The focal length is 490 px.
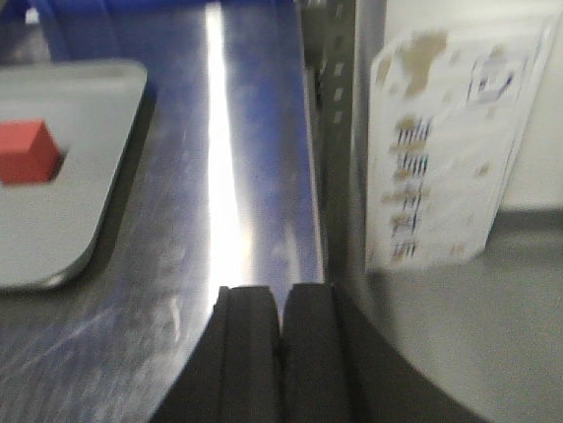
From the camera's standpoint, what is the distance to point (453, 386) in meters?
1.023

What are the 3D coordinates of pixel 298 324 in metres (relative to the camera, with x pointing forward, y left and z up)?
(0.099, -0.003, -0.023)

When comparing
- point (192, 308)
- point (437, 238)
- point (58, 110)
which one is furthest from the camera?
point (437, 238)

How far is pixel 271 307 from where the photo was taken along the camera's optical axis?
10.6 cm

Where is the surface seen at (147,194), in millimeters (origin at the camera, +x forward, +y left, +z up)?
(354, 97, 12)

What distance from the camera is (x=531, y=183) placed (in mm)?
1071

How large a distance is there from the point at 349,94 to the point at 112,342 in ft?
1.965

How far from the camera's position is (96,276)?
30.7 centimetres

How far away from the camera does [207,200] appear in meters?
0.345

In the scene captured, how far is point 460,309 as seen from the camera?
1.135 m

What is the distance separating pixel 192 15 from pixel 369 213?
2.176ft

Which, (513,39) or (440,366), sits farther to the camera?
(440,366)

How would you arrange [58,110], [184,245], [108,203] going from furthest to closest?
[58,110]
[108,203]
[184,245]

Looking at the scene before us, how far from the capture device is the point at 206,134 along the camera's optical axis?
0.395 meters

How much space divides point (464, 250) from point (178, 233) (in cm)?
102.8

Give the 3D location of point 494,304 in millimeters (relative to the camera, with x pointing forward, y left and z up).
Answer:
(1132, -484, -210)

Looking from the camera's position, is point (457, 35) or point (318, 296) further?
point (457, 35)

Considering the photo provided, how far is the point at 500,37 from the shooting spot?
0.804 metres

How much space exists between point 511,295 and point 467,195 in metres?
0.263

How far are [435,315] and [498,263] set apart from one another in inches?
8.57

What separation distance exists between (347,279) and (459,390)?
34.2 cm

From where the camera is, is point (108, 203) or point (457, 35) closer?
point (108, 203)

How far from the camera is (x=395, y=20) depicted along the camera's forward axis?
30.98 inches
